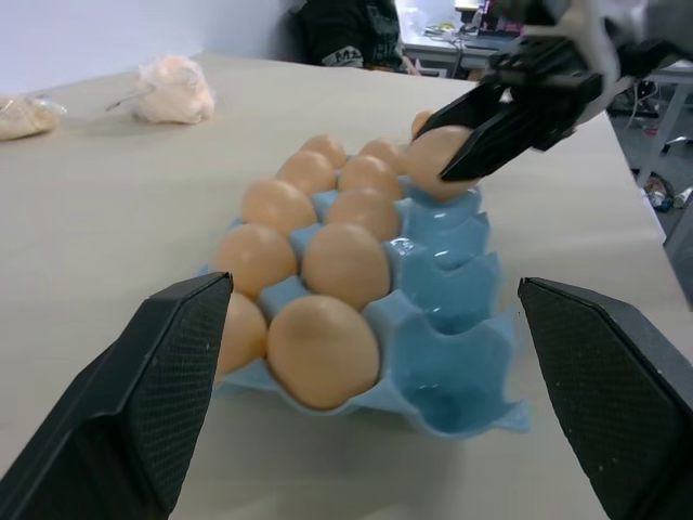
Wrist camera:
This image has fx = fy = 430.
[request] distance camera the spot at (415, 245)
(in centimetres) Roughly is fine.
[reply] 21 centimetres
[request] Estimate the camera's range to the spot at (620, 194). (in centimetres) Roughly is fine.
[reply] 37 centimetres
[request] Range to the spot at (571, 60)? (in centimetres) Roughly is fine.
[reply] 23 centimetres
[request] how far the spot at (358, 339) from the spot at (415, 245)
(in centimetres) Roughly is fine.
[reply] 8 centimetres
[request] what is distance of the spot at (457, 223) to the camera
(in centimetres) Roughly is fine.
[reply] 25 centimetres
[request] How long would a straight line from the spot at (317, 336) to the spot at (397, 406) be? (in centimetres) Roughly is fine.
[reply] 4 centimetres
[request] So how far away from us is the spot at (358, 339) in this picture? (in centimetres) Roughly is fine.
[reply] 15 centimetres
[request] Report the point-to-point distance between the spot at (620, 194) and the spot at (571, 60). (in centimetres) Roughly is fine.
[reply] 19 centimetres
